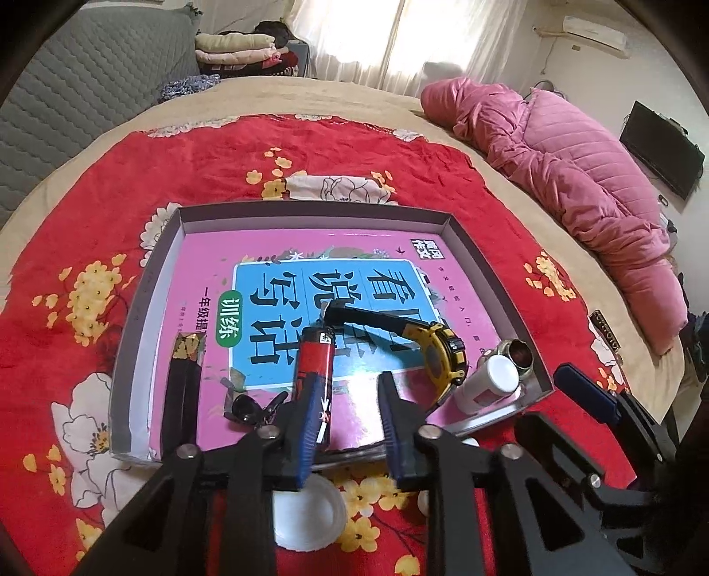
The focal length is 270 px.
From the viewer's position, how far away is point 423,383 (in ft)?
0.61

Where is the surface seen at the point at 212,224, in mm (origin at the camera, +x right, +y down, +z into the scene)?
(-137, -84, 234)

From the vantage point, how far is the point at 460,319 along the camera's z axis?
23.1 cm

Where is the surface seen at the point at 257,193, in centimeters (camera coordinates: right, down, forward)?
(-11.2, -13.9, 29.0)

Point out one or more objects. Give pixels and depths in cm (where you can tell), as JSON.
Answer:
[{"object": "black bar", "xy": [182, 395], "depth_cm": 12.7}, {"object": "yellow-black watch", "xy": [437, 350], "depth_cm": 16.6}, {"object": "black key", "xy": [246, 406], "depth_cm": 14.0}, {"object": "grey shallow tray", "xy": [133, 310], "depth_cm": 14.4}, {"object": "glass jar", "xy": [519, 352]}, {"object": "pink quilt", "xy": [576, 177]}]

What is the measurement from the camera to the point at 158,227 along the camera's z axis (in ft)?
0.74

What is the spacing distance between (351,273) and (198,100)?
0.94 metres

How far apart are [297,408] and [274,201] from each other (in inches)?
8.31

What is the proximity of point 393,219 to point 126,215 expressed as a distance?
0.32m

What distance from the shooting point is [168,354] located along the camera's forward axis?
0.16 meters

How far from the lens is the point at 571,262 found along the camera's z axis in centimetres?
41.0

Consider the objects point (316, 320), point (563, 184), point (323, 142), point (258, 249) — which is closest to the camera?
point (316, 320)

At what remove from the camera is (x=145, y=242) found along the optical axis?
211 mm

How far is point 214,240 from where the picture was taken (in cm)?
23.1

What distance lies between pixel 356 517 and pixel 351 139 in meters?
0.56

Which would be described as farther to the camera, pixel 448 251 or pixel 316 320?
pixel 448 251

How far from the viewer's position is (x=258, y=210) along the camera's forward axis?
24.2 centimetres

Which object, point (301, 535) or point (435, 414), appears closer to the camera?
point (301, 535)
